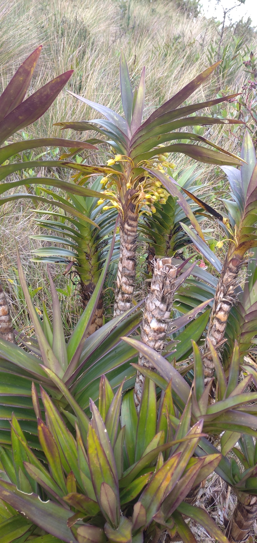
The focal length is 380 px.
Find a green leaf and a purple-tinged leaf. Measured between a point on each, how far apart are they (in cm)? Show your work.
Green leaf: pixel (87, 315), depth ≈ 63.9 cm
Purple-tinged leaf: pixel (37, 326), depth ≈ 58.8 cm
Gap in the image plane ≈ 7.2 cm
Depth gap = 63.9 − 58.8 = 5.1 cm
Distance = √(gap in the image plane² + depth gap²) = √(7.2² + 5.1²) = 8.8 cm
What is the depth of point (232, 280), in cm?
64.9
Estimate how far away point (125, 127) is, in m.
0.685
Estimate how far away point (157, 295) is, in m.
0.505
